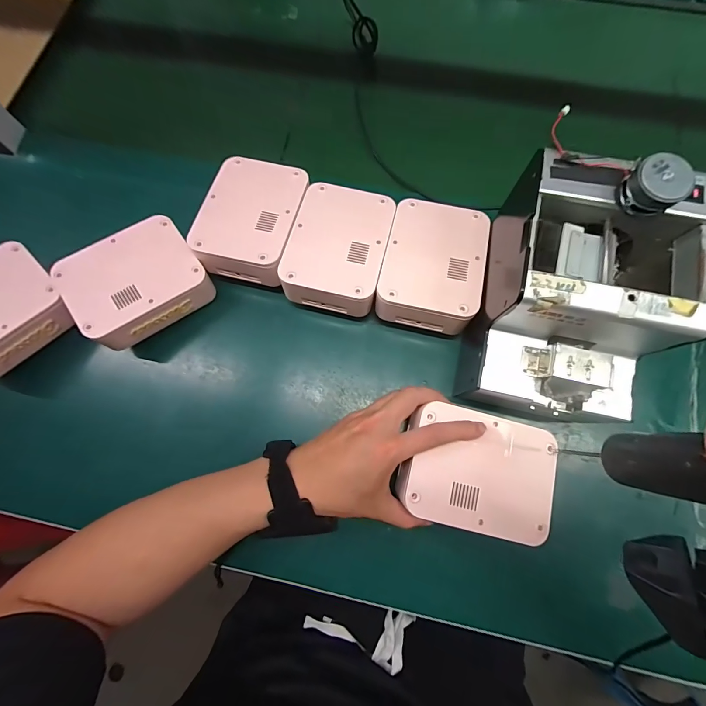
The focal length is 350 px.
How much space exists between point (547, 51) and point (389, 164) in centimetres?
36.8

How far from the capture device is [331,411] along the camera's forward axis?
366mm

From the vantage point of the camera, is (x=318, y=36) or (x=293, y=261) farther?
(x=318, y=36)

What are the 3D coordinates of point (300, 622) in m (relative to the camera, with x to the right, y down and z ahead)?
(-0.057, 0.293, 0.375)

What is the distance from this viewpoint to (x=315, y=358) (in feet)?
1.257

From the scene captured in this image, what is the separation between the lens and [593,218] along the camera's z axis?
10.42 inches

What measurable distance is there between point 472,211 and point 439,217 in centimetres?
3.4

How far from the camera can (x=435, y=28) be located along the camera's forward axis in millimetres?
573

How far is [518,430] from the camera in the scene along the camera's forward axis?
12.13 inches

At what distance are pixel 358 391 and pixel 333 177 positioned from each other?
0.347 metres

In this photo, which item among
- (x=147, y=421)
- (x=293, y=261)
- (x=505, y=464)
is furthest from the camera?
(x=147, y=421)

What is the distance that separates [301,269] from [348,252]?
0.050 meters

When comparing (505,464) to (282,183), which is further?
(282,183)

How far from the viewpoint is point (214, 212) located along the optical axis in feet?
1.172

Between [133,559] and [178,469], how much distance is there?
0.126 meters

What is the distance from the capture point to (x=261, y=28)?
0.520m

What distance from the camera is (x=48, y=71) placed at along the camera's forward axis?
18.52 inches

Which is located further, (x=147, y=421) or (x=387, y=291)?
(x=147, y=421)

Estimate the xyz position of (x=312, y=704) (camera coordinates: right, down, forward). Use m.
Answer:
(-0.037, 0.315, 0.310)

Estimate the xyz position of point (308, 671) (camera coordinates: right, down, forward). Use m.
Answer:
(-0.043, 0.308, 0.334)

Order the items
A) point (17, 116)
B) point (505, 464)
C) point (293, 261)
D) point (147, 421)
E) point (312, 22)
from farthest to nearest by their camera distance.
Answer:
point (312, 22) > point (17, 116) > point (147, 421) > point (293, 261) > point (505, 464)

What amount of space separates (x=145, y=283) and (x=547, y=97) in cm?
61.1

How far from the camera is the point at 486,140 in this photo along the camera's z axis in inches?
22.06
